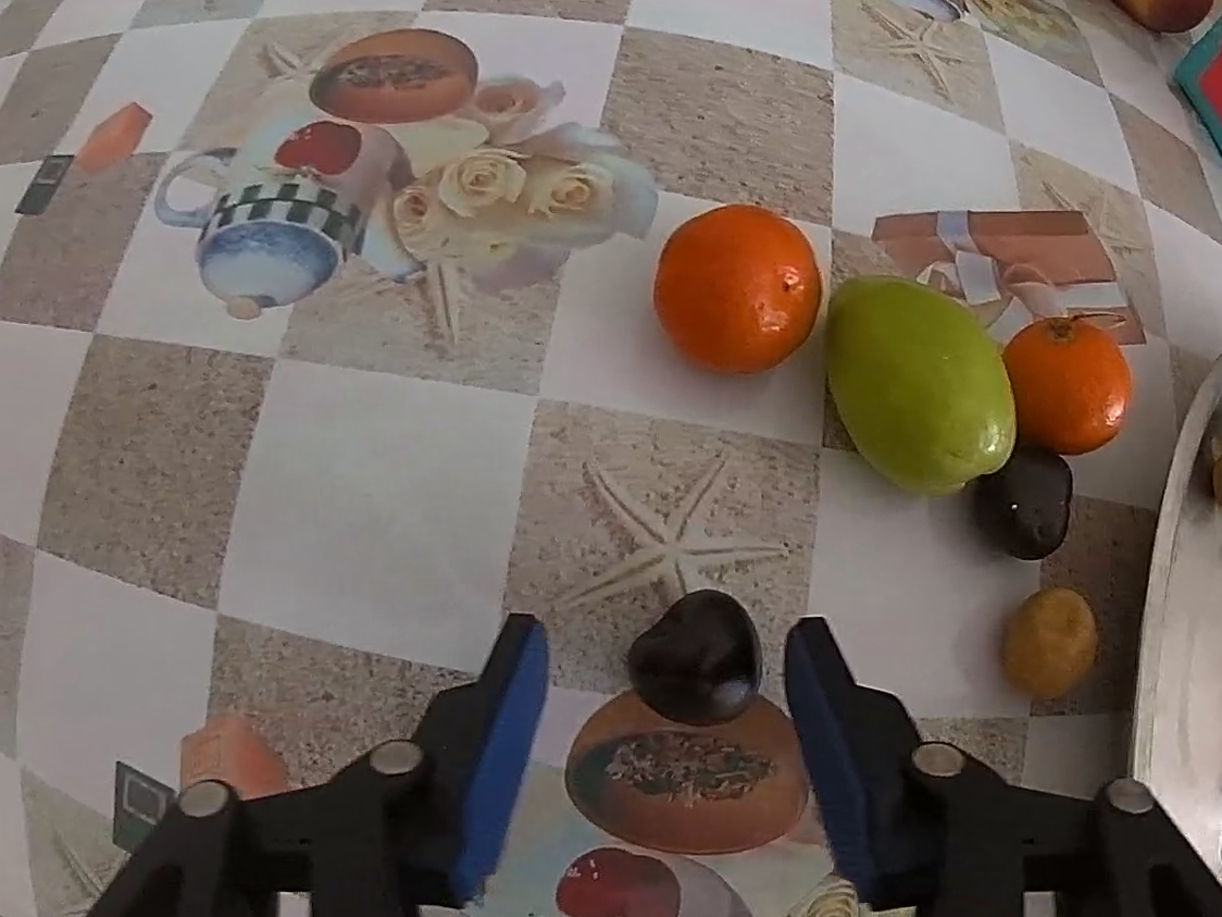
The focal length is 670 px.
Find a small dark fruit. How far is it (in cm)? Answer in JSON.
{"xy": [698, 658], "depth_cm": 12.0}
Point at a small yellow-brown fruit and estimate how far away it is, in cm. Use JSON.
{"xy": [1048, 642], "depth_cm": 12.9}
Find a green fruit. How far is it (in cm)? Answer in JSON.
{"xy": [921, 386], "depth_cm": 12.6}
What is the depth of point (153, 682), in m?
0.116
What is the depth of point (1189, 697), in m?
0.150
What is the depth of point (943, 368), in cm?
12.5
